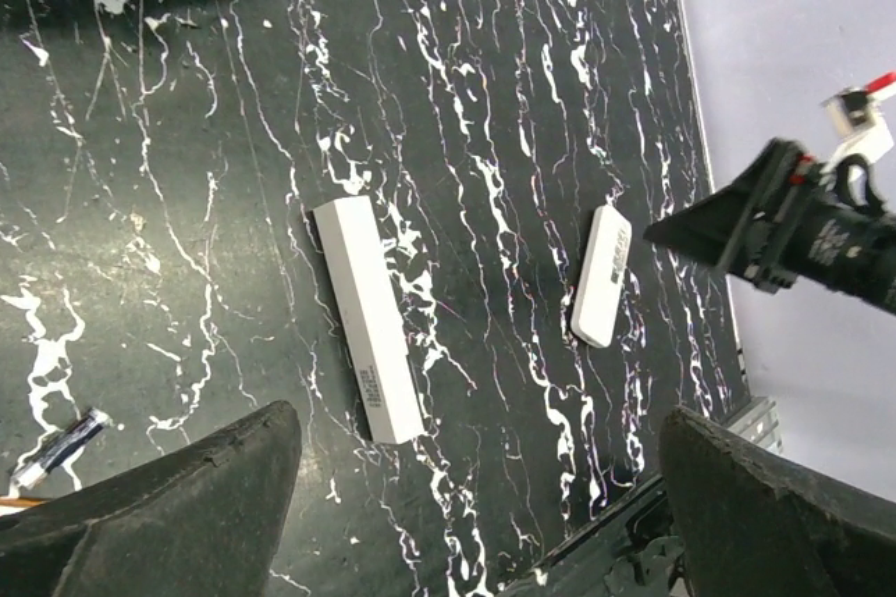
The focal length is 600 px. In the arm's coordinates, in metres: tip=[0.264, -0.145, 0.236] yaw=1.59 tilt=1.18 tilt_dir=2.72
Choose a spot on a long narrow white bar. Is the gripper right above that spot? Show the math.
Long narrow white bar: at (373, 323)
Going straight down, the gripper lands at: (169, 408)
Error right in the picture ≈ 0.101 m
Error up in the picture ≈ 0.051 m
Picture right, in the arm's axes = (cos(yaw), sin(yaw)) = (cos(1.59), sin(1.59)) = (-0.019, 1.000)
Picture up, in the arm's axes = (-sin(yaw), cos(yaw)) = (-1.000, -0.019)
Move = error right × picture right + error up × picture up = 0.101 × (-0.019, 1.000) + 0.051 × (-1.000, -0.019) = (-0.053, 0.100) m
New position = tip + move = (0.264, -0.145) + (-0.053, 0.100) = (0.211, -0.045) m
Length of the move = √((-0.053)² + 0.100²) = 0.113 m
Lined up (within 0.02 m)? 0.113 ≥ 0.02, so no
